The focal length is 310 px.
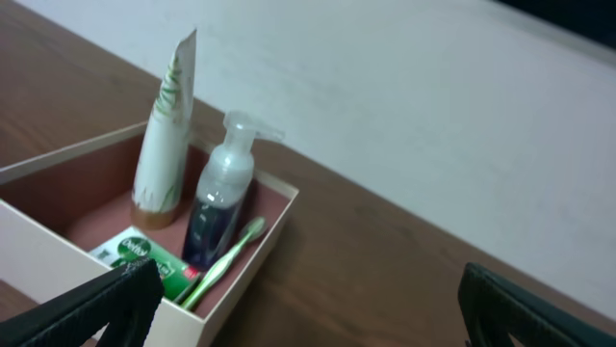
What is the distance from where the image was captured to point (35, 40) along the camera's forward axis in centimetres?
60.4

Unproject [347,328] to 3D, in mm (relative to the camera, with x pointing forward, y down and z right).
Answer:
(337, 169, 46)

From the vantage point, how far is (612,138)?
18.79 inches

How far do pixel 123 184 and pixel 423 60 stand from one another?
1.576 feet

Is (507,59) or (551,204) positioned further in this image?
(551,204)

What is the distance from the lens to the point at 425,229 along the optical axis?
0.59 meters

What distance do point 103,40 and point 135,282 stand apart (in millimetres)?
820

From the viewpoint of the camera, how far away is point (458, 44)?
49.3 cm

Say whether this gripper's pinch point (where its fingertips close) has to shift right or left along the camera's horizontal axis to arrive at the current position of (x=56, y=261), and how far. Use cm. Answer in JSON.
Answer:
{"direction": "left", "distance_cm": 16.7}

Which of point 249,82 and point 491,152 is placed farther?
point 249,82

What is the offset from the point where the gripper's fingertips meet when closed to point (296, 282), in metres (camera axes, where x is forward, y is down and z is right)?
(0.267, 0.093, -0.009)

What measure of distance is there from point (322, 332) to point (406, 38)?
0.46 meters

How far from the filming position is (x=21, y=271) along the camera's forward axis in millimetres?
230

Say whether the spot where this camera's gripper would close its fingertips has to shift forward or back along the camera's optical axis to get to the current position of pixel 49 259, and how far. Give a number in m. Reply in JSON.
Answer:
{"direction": "forward", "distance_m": 0.116}

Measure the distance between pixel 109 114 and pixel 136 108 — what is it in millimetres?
53

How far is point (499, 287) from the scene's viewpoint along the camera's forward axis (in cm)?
7.5

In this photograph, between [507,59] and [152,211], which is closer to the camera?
[152,211]

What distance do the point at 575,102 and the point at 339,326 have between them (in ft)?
1.59

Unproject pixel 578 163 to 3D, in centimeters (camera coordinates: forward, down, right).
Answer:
(50.2, -1.4, 44.5)

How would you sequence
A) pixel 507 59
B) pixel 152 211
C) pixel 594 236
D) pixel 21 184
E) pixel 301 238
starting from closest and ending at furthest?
pixel 21 184 → pixel 152 211 → pixel 301 238 → pixel 507 59 → pixel 594 236

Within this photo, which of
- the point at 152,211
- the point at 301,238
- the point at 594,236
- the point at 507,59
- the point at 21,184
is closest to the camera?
the point at 21,184

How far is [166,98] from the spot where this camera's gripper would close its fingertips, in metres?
0.23

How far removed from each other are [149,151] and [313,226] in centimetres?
25.5

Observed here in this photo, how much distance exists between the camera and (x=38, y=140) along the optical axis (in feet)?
1.27

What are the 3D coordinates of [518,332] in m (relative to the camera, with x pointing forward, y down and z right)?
(0.069, 0.036, 0.048)

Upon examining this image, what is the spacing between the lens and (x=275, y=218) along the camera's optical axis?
1.223 ft

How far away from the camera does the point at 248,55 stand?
610 mm
